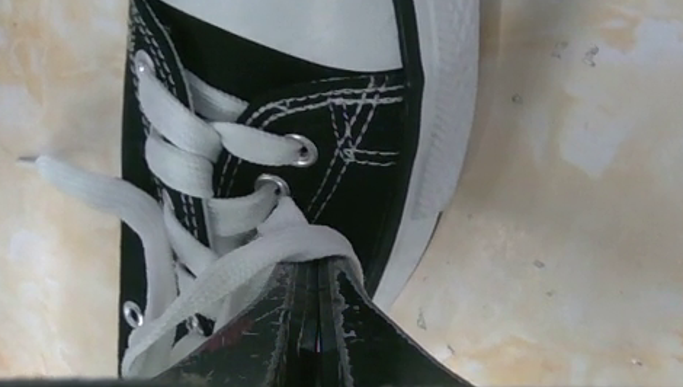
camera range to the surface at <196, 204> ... 146 mm.
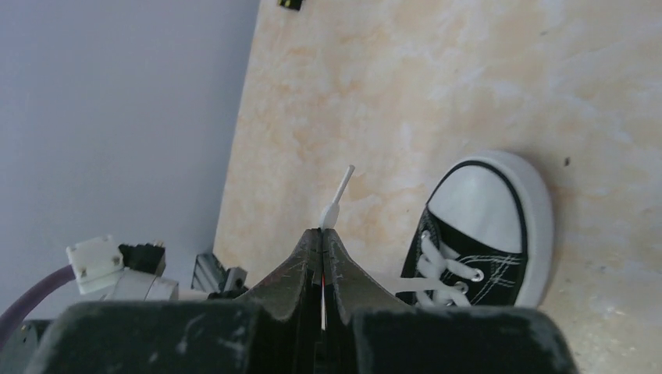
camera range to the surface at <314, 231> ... 138 mm.
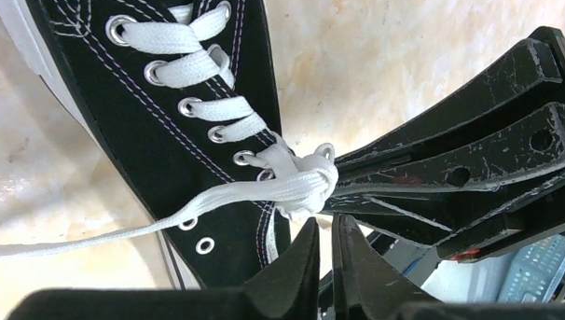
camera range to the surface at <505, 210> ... 159 mm.
